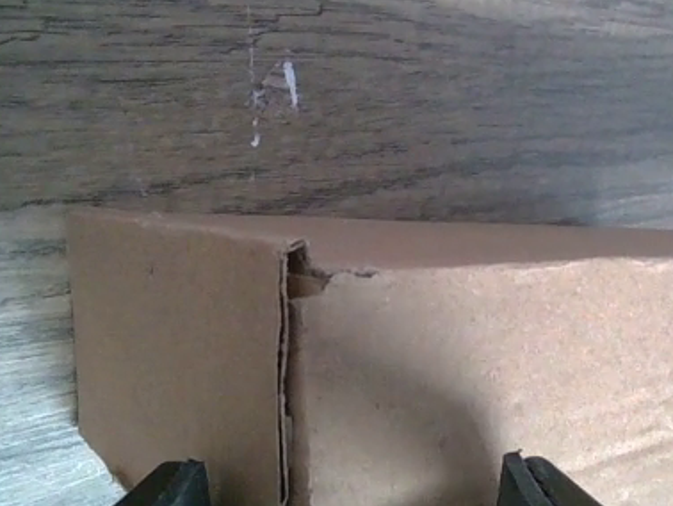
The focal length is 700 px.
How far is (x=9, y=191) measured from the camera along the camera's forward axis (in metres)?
0.145

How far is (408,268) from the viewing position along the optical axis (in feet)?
0.284

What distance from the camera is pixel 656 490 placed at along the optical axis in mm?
113

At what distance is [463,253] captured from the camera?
0.109 m

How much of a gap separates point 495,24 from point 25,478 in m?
0.177

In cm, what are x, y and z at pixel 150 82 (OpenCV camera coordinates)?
(-4.2, -3.8, 15.7)

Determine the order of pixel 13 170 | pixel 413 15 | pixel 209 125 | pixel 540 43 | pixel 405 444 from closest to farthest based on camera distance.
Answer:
pixel 405 444 < pixel 13 170 < pixel 209 125 < pixel 413 15 < pixel 540 43

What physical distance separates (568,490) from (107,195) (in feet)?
0.383

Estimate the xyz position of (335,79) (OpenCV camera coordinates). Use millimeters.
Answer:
(0, -46, 183)

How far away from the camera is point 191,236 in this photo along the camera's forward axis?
99 millimetres

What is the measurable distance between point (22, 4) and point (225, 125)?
0.164ft

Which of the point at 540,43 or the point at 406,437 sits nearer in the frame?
the point at 406,437

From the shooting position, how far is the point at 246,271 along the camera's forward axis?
0.086m

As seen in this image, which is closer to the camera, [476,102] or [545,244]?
[545,244]

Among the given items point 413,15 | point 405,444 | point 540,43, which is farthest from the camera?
point 540,43

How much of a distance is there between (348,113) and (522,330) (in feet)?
0.342

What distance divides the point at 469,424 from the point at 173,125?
102mm

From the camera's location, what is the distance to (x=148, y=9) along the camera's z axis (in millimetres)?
154

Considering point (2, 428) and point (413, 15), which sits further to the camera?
point (413, 15)

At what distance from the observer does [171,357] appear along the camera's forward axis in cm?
10.7

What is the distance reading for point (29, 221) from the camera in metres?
0.147

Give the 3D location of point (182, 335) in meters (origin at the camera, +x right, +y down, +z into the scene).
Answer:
(-0.023, 0.012, 0.103)
